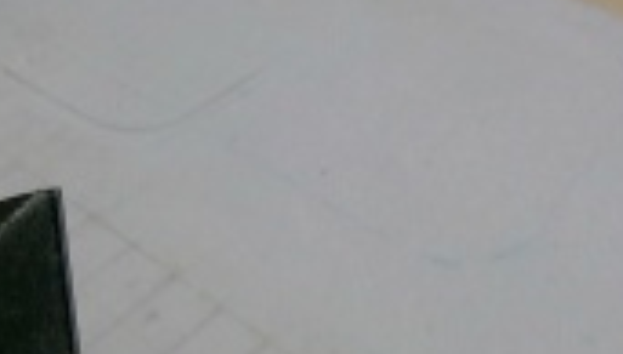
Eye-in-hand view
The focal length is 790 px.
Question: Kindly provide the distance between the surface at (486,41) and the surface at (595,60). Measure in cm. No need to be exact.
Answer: Roughly 5cm.

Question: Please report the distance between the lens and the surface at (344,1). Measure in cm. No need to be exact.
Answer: Somewhere near 39cm.

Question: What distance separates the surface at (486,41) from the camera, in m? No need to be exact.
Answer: About 0.37m from the camera.

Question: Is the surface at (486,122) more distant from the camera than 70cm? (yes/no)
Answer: no

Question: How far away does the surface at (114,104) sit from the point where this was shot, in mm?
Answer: The depth is 316mm.

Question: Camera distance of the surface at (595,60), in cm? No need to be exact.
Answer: That's 36cm.

